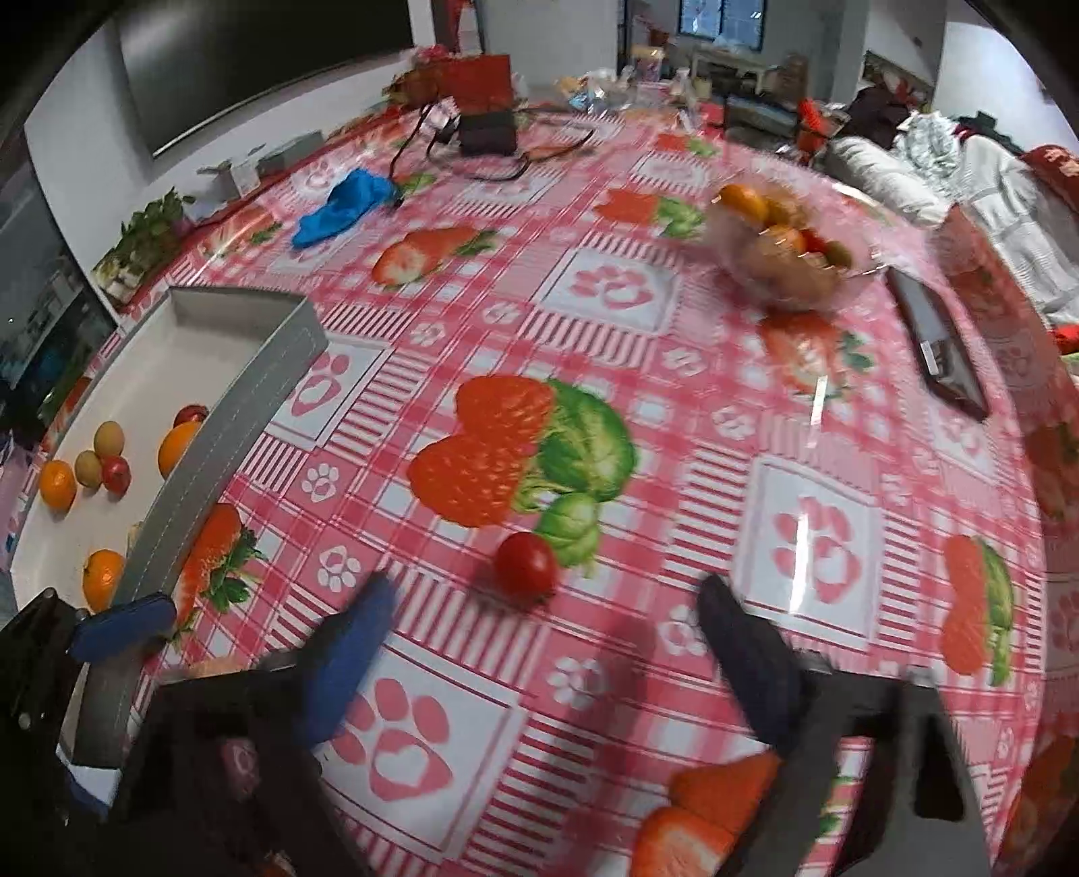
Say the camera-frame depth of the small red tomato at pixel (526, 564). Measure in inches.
4.9 in

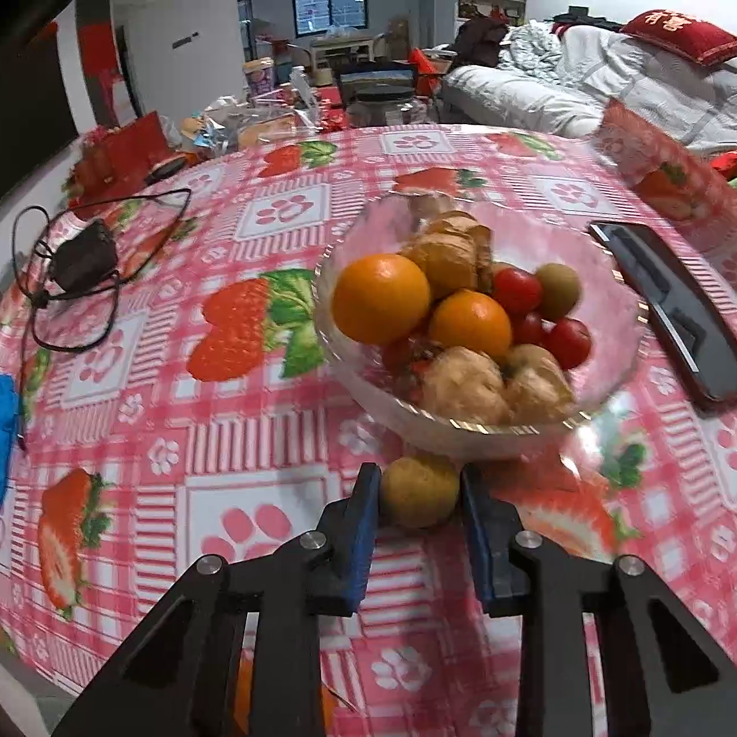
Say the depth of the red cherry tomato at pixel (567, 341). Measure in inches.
5.1 in

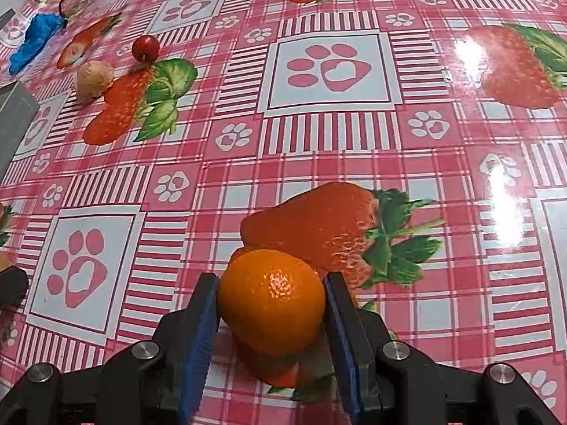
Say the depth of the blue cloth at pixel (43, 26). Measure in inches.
14.5 in

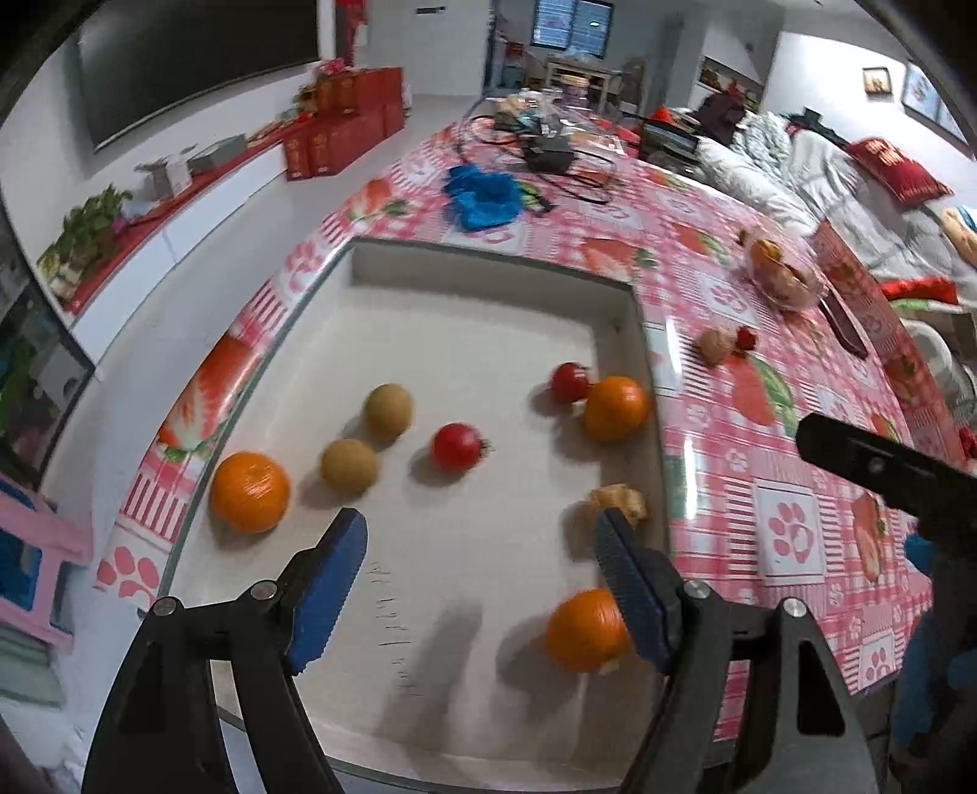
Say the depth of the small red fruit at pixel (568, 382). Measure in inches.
7.8 in

